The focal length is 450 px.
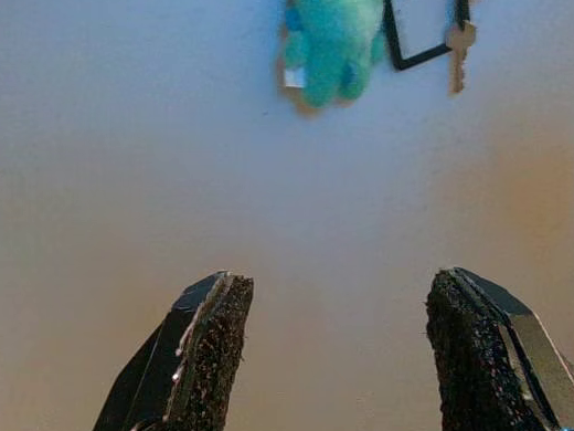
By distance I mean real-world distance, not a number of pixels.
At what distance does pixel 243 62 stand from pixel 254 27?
2.6 cm

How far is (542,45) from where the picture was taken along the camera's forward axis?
0.33m

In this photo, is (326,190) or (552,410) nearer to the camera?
(552,410)

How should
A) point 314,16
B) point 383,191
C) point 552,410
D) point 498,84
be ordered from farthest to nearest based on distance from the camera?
point 383,191
point 498,84
point 314,16
point 552,410

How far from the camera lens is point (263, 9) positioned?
31.8 centimetres

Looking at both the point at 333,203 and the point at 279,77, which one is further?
the point at 333,203

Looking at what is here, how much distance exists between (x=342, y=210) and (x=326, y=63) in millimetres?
130

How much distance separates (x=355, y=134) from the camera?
366 mm

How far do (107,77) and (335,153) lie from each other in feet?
0.61

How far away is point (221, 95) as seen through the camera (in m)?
0.35

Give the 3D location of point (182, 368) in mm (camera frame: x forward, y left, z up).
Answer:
(74, 18, -26)

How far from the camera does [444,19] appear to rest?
1.048 feet

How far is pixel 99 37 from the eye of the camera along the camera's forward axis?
1.082ft

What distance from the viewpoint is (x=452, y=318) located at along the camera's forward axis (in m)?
0.09

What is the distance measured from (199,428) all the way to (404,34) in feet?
1.03

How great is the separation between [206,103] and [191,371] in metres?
0.30

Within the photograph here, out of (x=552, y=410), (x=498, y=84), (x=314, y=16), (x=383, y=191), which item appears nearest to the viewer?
(x=552, y=410)

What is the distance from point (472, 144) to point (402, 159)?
0.194 ft

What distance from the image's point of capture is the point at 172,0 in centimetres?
31.9

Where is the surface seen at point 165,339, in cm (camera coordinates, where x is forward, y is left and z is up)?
(8.0, 2.2, -2.2)

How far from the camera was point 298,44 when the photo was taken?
12.68 inches

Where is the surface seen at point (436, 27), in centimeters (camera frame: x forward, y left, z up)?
(32.3, -10.7, 13.4)

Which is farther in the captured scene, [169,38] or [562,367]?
[169,38]
